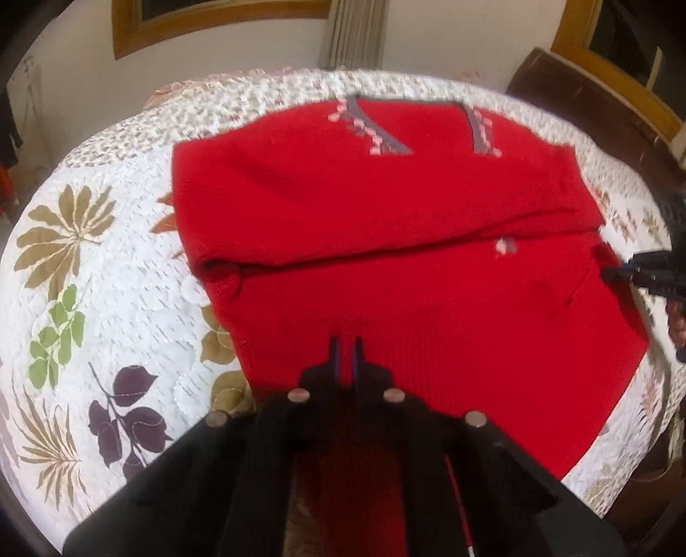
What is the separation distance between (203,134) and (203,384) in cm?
23.6

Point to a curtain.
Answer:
[355,34]

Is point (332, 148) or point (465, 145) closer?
point (332, 148)

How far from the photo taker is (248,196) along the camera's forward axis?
0.168 metres

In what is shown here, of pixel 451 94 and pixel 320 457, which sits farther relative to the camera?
pixel 451 94

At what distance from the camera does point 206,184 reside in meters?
0.165

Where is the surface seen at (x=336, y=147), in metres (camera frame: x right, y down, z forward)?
(-0.007, -0.121, 0.217)

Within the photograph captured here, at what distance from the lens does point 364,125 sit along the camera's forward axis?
9.47 inches

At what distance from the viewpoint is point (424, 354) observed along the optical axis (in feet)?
0.456

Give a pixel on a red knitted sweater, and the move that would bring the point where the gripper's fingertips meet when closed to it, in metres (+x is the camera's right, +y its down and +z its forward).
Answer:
(386, 223), offset (0.029, -0.076, 0.050)

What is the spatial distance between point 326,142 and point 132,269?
0.191m

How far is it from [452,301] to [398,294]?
0.124 ft

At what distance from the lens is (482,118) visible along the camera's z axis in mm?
276

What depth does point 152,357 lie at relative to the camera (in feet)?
0.340

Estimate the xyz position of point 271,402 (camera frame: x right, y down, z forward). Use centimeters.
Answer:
(-2.4, 3.9, 7.6)

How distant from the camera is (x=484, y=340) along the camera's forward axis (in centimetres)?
14.9

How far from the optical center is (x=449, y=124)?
262 millimetres

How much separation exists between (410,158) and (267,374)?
0.222 metres

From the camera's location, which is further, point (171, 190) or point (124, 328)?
point (171, 190)

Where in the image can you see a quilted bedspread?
(107,266)
